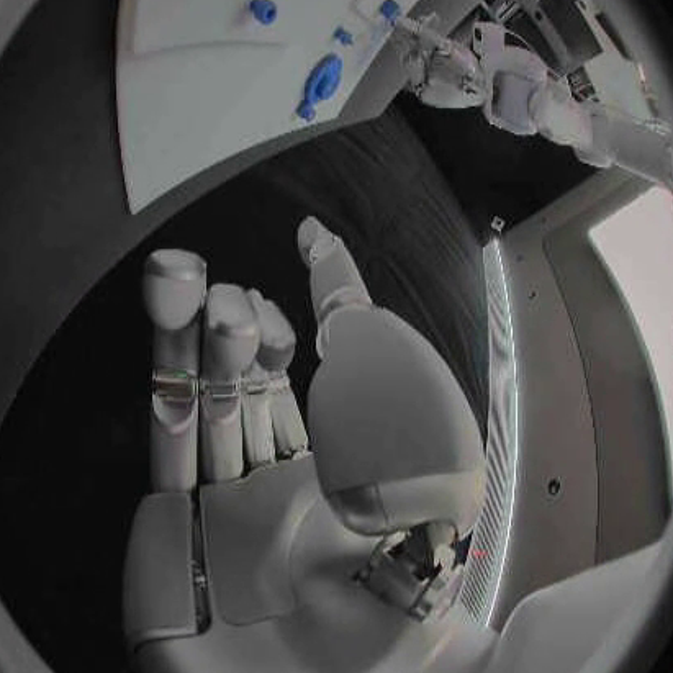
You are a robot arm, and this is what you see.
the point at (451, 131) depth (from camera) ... 206 centimeters.
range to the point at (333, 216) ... 85 centimeters.
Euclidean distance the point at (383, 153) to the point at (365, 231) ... 82 centimeters.
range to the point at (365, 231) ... 97 centimeters.
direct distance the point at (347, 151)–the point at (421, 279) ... 71 centimeters.
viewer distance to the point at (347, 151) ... 107 centimeters.
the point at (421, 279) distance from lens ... 119 centimeters.
